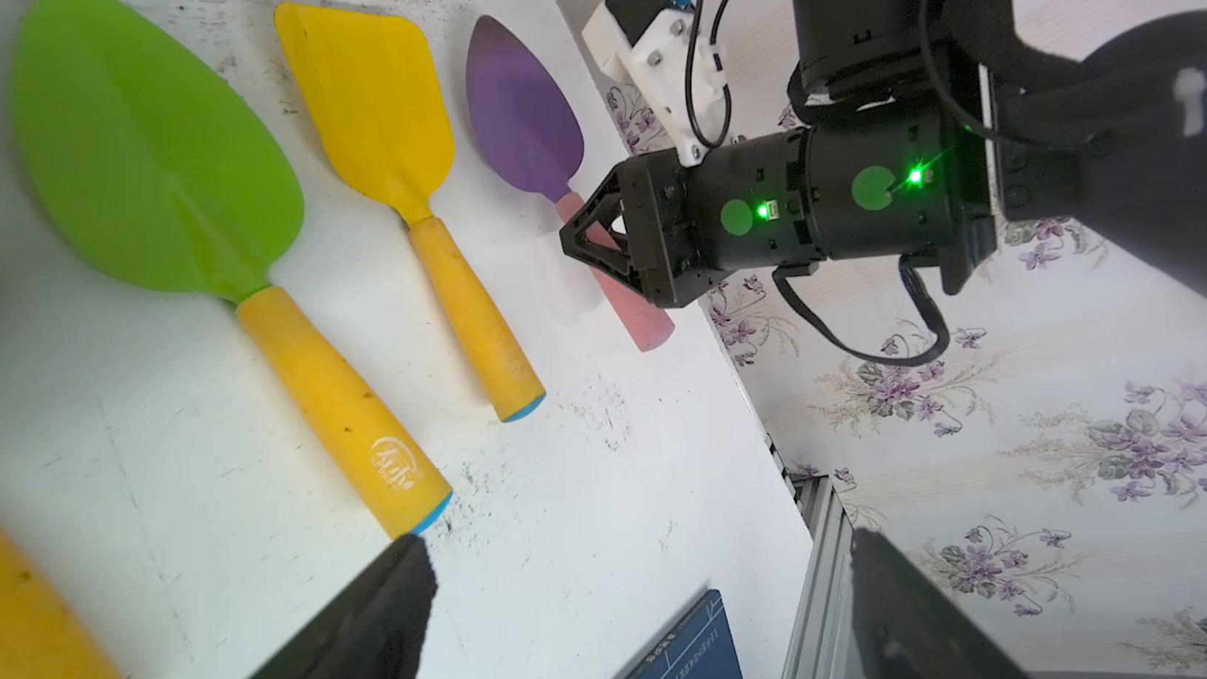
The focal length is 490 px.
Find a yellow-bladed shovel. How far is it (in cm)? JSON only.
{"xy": [359, 60], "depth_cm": 24.4}
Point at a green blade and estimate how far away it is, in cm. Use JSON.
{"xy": [154, 161], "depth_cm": 17.8}
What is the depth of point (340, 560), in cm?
19.2
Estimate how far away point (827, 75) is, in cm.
18.3
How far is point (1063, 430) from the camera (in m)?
0.457
